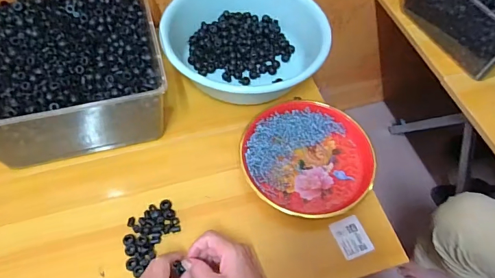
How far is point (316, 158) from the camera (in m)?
0.64
